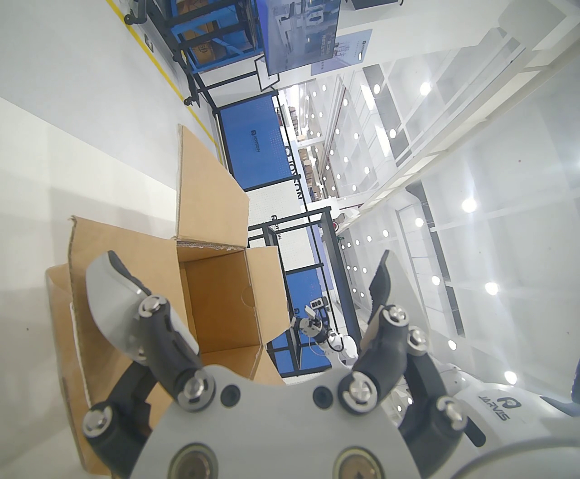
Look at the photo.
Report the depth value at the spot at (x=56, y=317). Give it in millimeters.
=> 201 millimeters.
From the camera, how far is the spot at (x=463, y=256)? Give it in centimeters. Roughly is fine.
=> 407 centimeters.
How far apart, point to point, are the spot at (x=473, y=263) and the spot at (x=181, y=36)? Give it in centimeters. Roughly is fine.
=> 569 centimeters.
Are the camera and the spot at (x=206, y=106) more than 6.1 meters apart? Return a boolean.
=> False
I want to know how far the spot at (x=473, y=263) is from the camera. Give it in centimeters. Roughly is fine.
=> 392 centimeters.
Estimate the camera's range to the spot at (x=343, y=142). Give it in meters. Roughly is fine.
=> 5.37 meters.
